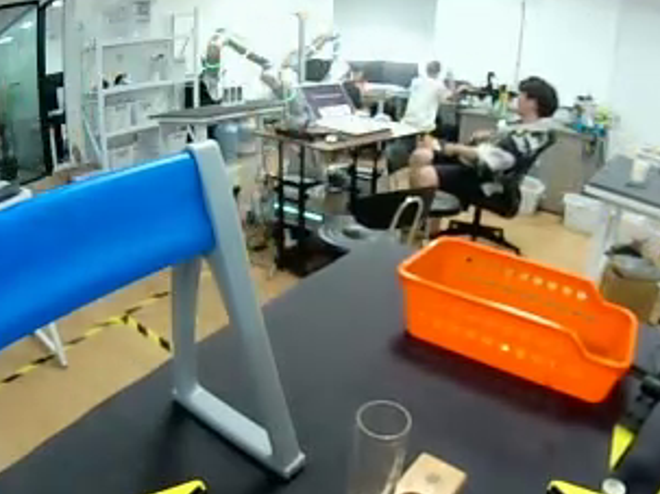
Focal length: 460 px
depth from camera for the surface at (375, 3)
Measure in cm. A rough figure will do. 545 cm
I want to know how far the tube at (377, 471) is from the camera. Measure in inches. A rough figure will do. 6 in
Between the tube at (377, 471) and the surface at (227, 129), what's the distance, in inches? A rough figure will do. 200 in
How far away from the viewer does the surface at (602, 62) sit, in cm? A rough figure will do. 407 cm
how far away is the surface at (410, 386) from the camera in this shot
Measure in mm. 482 mm
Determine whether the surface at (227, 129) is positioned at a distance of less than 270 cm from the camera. Nope
